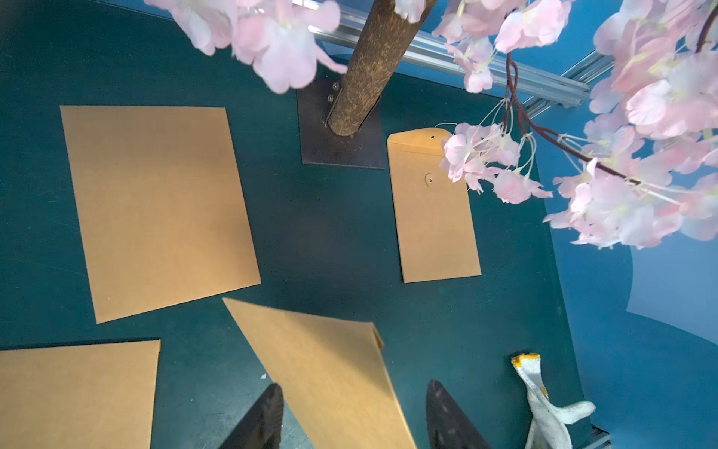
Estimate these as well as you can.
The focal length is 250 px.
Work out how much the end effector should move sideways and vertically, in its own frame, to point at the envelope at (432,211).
14.2 cm to the right / 6.8 cm down
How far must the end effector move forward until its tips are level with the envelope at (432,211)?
36.7 cm
